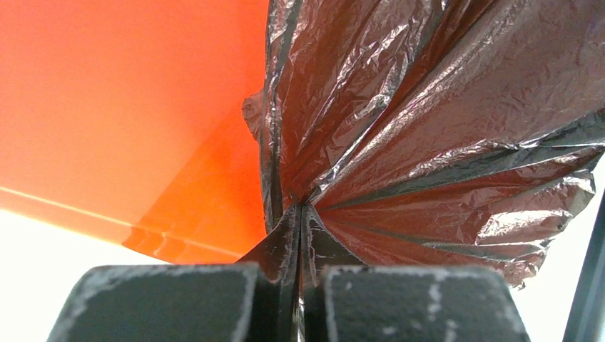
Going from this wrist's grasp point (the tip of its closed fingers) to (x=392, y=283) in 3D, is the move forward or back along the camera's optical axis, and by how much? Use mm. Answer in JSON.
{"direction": "back", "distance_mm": 117}

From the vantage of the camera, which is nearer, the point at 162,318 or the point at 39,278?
the point at 162,318

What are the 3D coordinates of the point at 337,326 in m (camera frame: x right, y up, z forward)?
(0.003, -0.015, 0.030)

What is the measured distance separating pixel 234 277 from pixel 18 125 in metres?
0.35

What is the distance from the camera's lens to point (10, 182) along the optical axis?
10.83 inches

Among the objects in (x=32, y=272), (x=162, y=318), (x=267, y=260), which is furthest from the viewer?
(x=32, y=272)

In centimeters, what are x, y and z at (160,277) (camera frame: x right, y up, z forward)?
(-1.5, -1.1, 3.3)

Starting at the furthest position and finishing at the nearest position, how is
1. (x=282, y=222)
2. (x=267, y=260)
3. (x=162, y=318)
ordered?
(x=282, y=222)
(x=267, y=260)
(x=162, y=318)

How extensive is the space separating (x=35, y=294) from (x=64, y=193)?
11.4cm

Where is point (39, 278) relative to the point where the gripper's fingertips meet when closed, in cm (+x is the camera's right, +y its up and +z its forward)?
(-27.7, -9.4, 17.0)

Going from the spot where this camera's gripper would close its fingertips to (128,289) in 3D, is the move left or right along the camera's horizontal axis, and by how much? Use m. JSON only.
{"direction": "left", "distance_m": 0.017}

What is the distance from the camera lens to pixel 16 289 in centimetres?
29.8

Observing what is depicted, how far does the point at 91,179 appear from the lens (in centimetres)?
30.8

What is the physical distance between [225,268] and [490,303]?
0.091 ft

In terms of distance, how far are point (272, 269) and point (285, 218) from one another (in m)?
0.05

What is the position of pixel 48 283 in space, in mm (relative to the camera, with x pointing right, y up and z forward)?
(-279, -121, 331)

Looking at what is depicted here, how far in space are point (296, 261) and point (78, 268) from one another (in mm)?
403

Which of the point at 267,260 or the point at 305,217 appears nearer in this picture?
the point at 267,260

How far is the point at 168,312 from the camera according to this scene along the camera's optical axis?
0.03 m

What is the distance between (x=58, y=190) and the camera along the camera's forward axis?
30.7cm

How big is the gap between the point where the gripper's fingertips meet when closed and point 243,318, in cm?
11.8

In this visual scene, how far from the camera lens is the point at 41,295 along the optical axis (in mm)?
326

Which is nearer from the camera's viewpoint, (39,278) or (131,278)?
(131,278)

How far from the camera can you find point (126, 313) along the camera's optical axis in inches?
1.20

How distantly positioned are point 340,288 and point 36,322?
439 mm

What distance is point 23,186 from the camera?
0.29 m

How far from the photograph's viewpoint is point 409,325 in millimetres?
30
